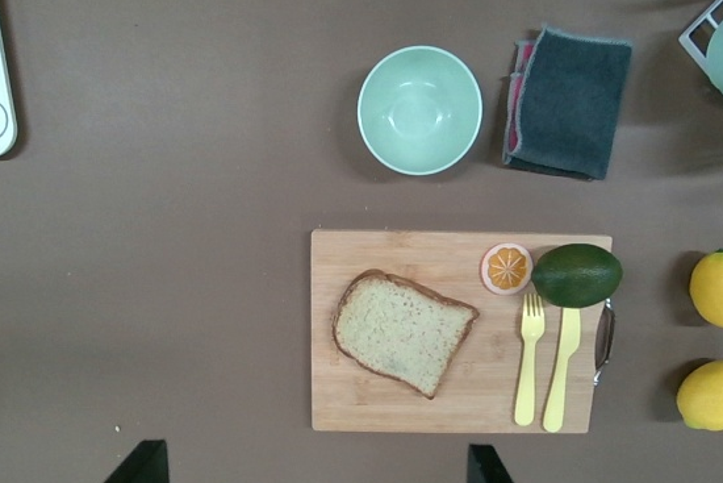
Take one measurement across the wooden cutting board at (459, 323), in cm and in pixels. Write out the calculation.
Real size ≈ 23.7 cm
Endpoints: (457, 431), (461, 233)
Apparent size = sqrt((461 - 457)^2 + (431 - 233)^2) = 198 px
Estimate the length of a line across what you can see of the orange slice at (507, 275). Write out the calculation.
Real size ≈ 5.5 cm
Endpoints: (507, 244), (507, 294)
Apparent size = 294 - 244 = 50 px
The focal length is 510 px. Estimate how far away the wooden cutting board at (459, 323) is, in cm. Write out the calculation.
Depth = focal length * real size / apparent size = 510 * 23.7 / 198 = 61.0 cm
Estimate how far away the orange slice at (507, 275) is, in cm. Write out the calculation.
Depth = focal length * real size / apparent size = 510 * 5.5 / 50 = 56.1 cm
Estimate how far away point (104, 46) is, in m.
0.53
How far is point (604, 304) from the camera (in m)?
0.57
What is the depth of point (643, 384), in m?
0.60
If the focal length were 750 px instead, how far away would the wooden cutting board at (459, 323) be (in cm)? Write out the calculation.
Depth = focal length * real size / apparent size = 750 * 23.7 / 198 = 89.8 cm
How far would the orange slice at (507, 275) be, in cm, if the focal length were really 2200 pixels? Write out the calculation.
Depth = focal length * real size / apparent size = 2200 * 5.5 / 50 = 242.0 cm
